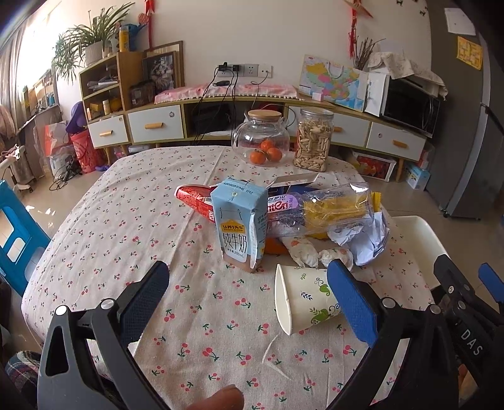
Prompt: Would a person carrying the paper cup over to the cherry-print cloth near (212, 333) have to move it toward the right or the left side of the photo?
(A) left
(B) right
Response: (A) left

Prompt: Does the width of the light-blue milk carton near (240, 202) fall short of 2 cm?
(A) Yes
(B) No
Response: (B) No

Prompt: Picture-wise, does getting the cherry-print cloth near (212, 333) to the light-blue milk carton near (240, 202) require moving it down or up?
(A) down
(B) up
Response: (B) up

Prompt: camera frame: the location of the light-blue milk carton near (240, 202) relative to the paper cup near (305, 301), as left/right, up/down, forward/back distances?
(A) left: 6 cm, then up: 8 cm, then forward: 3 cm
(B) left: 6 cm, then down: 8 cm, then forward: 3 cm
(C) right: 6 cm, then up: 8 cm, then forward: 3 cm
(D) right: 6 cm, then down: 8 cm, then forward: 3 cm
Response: (A) left: 6 cm, then up: 8 cm, then forward: 3 cm

